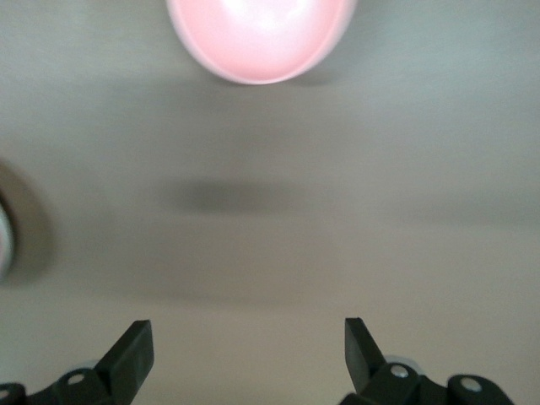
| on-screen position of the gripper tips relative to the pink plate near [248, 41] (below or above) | Below. |
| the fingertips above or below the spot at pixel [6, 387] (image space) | Above. |
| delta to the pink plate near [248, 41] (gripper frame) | 9 millimetres left, 190 millimetres up, 152 millimetres forward. |
